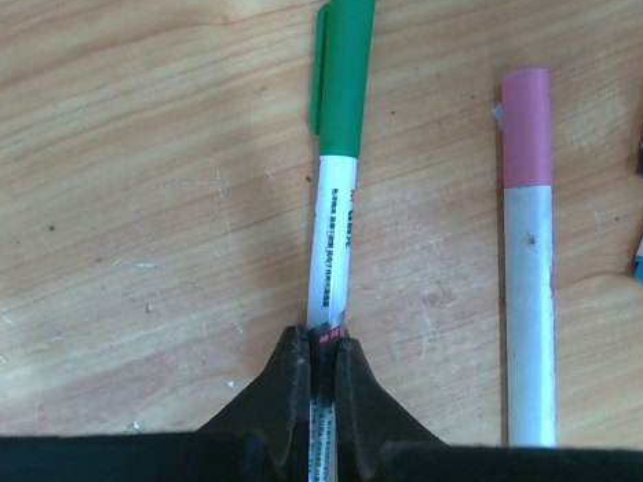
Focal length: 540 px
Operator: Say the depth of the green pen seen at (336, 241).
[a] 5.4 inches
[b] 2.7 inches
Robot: a
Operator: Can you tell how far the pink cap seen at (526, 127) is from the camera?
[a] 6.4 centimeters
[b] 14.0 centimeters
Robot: b
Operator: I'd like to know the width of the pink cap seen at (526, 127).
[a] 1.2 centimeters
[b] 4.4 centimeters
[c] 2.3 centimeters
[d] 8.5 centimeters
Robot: a
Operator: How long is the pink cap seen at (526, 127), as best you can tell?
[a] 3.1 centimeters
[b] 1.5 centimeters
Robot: a
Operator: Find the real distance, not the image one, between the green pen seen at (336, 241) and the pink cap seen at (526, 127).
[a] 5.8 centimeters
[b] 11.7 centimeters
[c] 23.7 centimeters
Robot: a
